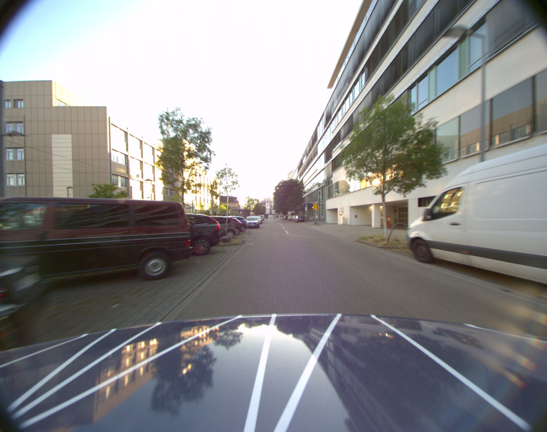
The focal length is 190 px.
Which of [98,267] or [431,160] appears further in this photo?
[431,160]

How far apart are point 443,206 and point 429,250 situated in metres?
1.22

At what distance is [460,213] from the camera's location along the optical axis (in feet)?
14.1

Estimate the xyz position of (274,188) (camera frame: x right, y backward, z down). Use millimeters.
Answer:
(80, -47806, -7316)

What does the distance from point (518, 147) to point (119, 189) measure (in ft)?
162

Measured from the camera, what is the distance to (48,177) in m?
34.6

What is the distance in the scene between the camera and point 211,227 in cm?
780

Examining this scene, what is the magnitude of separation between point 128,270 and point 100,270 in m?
0.47

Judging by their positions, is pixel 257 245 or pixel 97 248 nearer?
pixel 97 248

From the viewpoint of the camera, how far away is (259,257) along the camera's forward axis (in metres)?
7.96

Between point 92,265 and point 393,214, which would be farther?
point 393,214

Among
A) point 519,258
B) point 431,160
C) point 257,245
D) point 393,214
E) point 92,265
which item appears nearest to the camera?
point 519,258

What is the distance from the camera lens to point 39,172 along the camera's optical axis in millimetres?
34531

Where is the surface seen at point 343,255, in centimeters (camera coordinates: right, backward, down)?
(275, -763, 148)

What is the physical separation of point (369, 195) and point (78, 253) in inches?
801

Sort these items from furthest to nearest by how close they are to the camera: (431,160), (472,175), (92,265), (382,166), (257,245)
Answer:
(257,245), (431,160), (382,166), (472,175), (92,265)

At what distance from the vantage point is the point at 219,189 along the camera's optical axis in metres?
20.6

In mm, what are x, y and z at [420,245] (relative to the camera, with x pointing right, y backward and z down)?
(4353, -5731, 806)

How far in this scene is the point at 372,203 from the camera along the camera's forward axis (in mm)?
18340

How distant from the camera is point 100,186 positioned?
31643mm

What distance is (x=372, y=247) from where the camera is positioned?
857 cm

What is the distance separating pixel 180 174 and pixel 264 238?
23.8ft

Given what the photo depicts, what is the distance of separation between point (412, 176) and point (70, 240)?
10001mm
